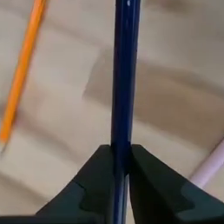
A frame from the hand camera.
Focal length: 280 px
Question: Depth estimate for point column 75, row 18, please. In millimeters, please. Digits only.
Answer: 198

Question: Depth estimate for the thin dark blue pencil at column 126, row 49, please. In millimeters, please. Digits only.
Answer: 91

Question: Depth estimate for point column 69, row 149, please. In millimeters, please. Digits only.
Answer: 216

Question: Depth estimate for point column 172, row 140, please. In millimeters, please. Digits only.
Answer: 200

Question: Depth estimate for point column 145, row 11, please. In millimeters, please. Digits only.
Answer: 189

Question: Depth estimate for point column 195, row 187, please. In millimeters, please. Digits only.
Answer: 73

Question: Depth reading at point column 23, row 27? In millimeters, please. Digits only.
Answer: 207

